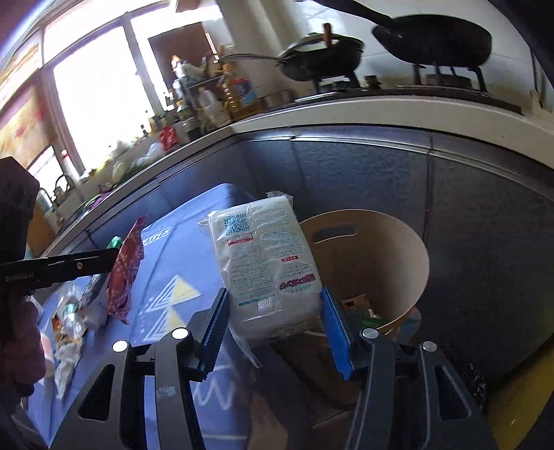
Looking through the camera, the surface at (157, 94) is about 39.6 inches away.
Along the optical axis, the surface at (154, 251) lies beyond the surface at (405, 353) by 11.5 inches.
Comparing the surface at (222, 118) and the surface at (367, 162), the more distant object is the surface at (222, 118).
Of the two, the surface at (191, 186) and the surface at (410, 354), the one nearest the camera is the surface at (410, 354).
